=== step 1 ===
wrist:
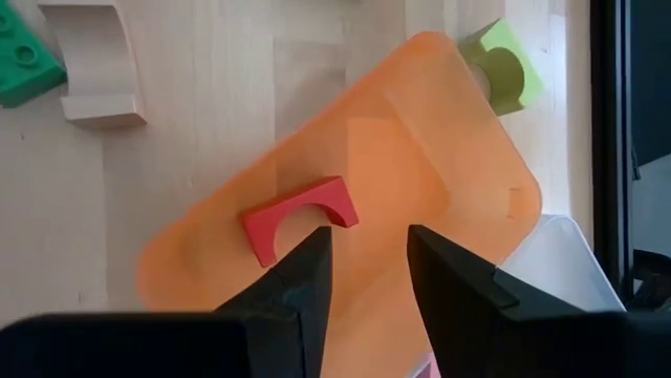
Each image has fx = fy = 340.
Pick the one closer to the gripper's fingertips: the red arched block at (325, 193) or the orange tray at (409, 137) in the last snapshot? the red arched block
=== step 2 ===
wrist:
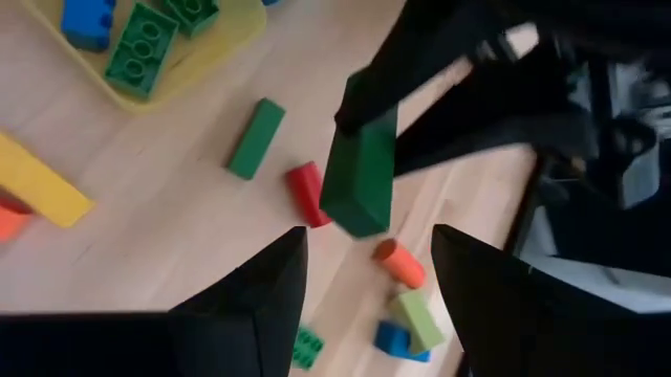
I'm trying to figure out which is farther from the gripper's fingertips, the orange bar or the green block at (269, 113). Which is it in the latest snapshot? the orange bar
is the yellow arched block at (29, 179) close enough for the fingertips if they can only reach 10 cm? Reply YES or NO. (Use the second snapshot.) NO
